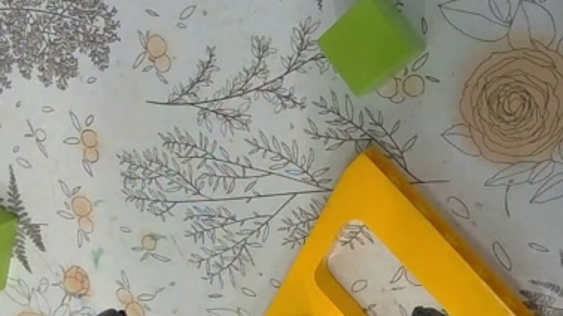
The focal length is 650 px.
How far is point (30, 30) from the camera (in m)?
0.311
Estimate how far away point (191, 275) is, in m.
0.315
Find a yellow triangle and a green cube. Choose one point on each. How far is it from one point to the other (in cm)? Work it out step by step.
Yellow triangle: at (374, 197), depth: about 24.7 cm
Green cube: at (370, 43), depth: about 22.1 cm
Gap in the image plane: about 5.1 cm
Depth gap = 24.7 - 22.1 = 2.6 cm
Total distance = sqrt(gap in the image plane^2 + depth gap^2) = sqrt(5.1^2 + 2.6^2) = 5.7 cm
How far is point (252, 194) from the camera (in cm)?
28.6
